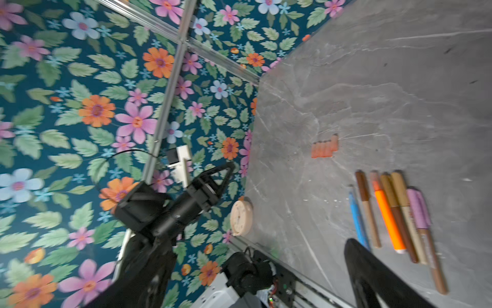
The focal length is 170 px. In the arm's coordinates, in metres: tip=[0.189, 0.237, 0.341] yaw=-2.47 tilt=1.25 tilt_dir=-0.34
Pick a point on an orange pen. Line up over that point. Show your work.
Orange pen: at (395, 235)
Where the gripper would land: (449, 247)
Error right in the image ≈ -0.060 m
Error up in the image ≈ 0.016 m
Image right, in the arm's axes = (cos(yaw), sin(yaw)) = (cos(-2.47), sin(-2.47)) = (-0.783, -0.622)
Image up, in the arm's axes = (-sin(yaw), cos(yaw)) = (0.622, -0.783)
Move = error right · image right + error up · image up = -0.060 · (-0.783, -0.622) + 0.016 · (0.622, -0.783) = (0.057, 0.025) m
Goal = tip + move = (0.189, 0.237) + (0.057, 0.025) = (0.246, 0.262) m
Length of the move = √(0.057² + 0.025²) = 0.062 m
Already lined up (within 0.02 m)? 0.062 ≥ 0.02, so no
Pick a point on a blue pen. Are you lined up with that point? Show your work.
Blue pen: at (354, 207)
Where the gripper would land: (449, 247)
Error right in the image ≈ -0.115 m
Error up in the image ≈ 0.069 m
Image right, in the arm's axes = (cos(yaw), sin(yaw)) = (cos(-2.47), sin(-2.47)) = (-0.783, -0.622)
Image up, in the arm's axes = (-sin(yaw), cos(yaw)) = (0.622, -0.783)
Move = error right · image right + error up · image up = -0.115 · (-0.783, -0.622) + 0.069 · (0.622, -0.783) = (0.133, 0.018) m
Goal = tip + move = (0.189, 0.237) + (0.133, 0.018) = (0.322, 0.255) m
Length of the move = √(0.133² + 0.018²) = 0.134 m
Lined up (within 0.02 m)? 0.134 ≥ 0.02, so no
